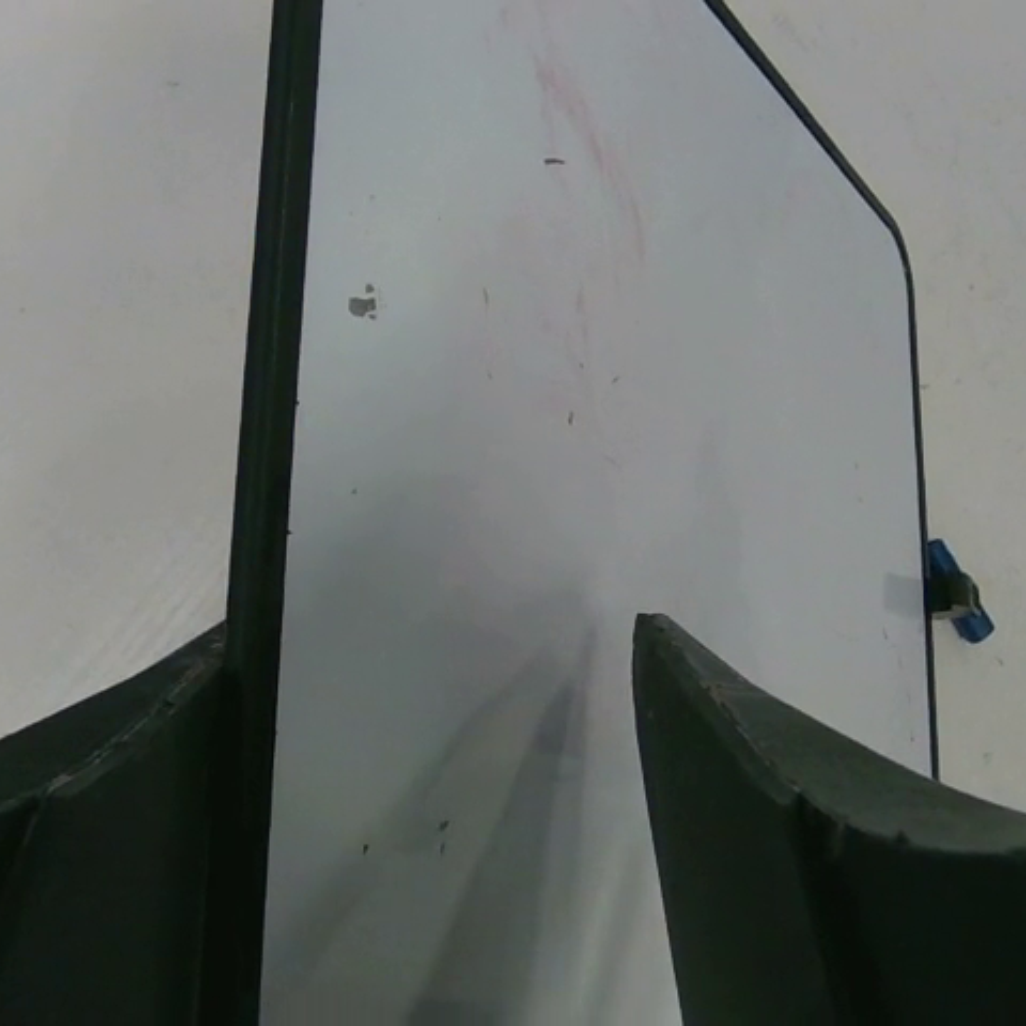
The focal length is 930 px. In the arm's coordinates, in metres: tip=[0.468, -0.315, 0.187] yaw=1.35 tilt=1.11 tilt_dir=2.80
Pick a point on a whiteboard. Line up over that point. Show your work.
Whiteboard: pixel (605, 415)
Where the gripper would land: (459, 629)
Error right in the picture: about 0.031 m
Error up in the picture: about 0.044 m
Picture right, in the arm's axes = (cos(yaw), sin(yaw)) = (cos(1.35), sin(1.35)) = (0.219, 0.976)
Picture up, in the arm's axes = (-sin(yaw), cos(yaw)) = (-0.976, 0.219)
Move = error right * picture right + error up * picture up = 0.031 * (0.219, 0.976) + 0.044 * (-0.976, 0.219) = (-0.036, 0.040) m
Target = tip + move = (0.468, -0.315) + (-0.036, 0.040) = (0.432, -0.275) m
Distance to move = sqrt((-0.036)^2 + 0.040^2) = 0.054 m
Lined up to begin with (within 0.02 m)? 0.054 >= 0.02, so no
